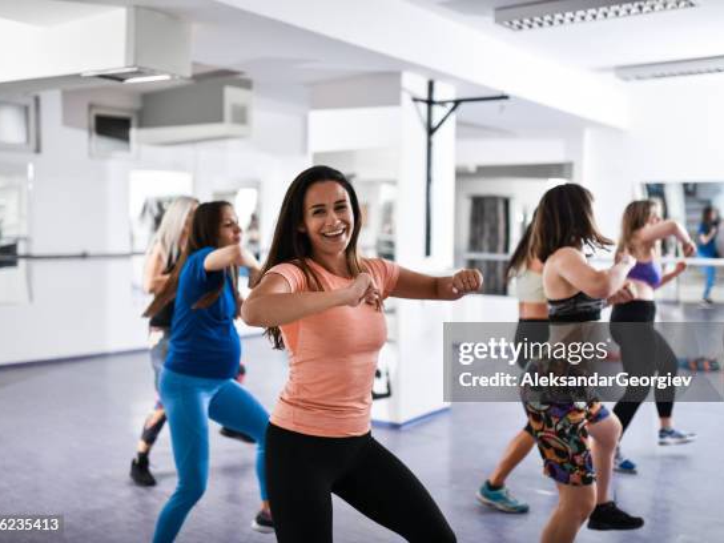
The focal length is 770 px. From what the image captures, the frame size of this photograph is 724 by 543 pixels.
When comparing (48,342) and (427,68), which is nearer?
(427,68)

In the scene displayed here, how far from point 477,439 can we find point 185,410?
264cm

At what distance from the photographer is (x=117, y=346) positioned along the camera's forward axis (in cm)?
819

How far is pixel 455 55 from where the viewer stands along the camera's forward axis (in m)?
5.41

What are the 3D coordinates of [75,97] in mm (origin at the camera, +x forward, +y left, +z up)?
(7670, 2834, 1716)

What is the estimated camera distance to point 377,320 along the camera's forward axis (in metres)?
2.04

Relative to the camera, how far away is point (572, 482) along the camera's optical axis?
2.54 meters

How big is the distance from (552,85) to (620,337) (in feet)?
10.4

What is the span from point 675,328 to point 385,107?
332cm

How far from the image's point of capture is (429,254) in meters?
5.53

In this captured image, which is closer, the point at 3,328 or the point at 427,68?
the point at 427,68

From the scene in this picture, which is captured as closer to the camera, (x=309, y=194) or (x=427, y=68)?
(x=309, y=194)

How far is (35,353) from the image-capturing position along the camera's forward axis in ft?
24.6

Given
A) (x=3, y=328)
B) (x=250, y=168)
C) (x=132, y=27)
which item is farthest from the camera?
(x=250, y=168)

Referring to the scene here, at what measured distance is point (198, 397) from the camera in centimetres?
288

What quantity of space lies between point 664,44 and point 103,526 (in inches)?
202

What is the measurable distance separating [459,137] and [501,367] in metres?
3.34

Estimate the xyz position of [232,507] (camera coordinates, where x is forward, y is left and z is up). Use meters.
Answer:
(3.71, 0.62, -1.13)

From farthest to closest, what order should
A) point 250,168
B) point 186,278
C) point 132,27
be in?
1. point 250,168
2. point 132,27
3. point 186,278

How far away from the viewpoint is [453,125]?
5.79 meters

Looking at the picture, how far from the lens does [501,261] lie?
9.05m

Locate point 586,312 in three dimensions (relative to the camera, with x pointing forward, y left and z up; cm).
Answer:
(285, -83, -15)

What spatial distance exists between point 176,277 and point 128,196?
5244 millimetres
